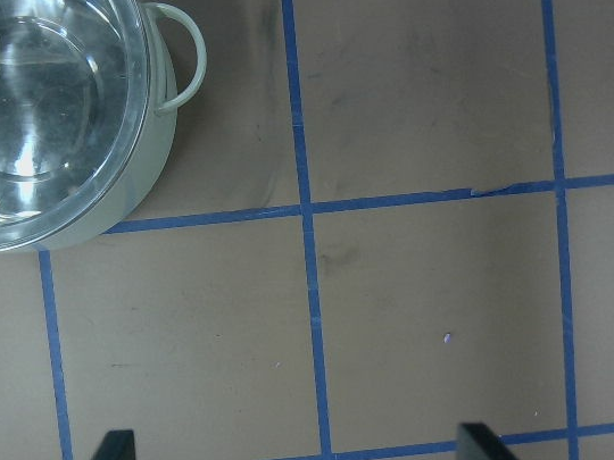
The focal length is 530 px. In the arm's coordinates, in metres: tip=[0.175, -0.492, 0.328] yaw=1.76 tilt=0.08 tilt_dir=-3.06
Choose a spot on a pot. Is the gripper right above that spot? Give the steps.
Pot: at (144, 164)
Going straight down, the gripper lands at: (264, 302)
Gap right in the image ≈ -0.088 m
Gap up in the image ≈ 0.116 m
Image right, in the arm's axes = (cos(yaw), sin(yaw)) = (cos(1.76), sin(1.76)) = (-0.188, 0.982)
Image up, in the arm's axes = (-sin(yaw), cos(yaw)) = (-0.982, -0.188)
Move = gap right · image right + gap up · image up = -0.088 · (-0.188, 0.982) + 0.116 · (-0.982, -0.188) = (-0.097, -0.108) m
Target = tip + move = (0.175, -0.492) + (-0.097, -0.108) = (0.078, -0.600) m
Distance to move = √((-0.097)² + (-0.108)²) = 0.145 m
Lined up (within 0.02 m)? 0.145 ≥ 0.02, so no
